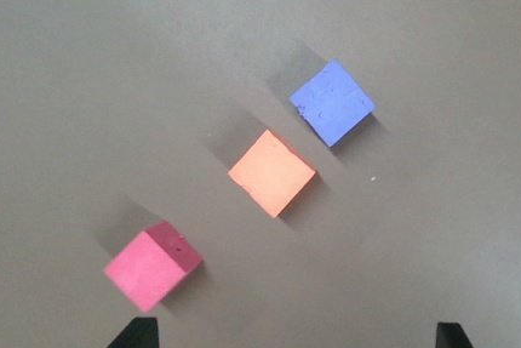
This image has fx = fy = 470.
Teleop here, how wide is the orange block at x=270, y=171 so I can set the jaws?
(1) 96 mm (2) 62 mm
(2)

Depth estimate for the orange block at x=270, y=171, please.
(1) 453 mm (2) 879 mm
(1)

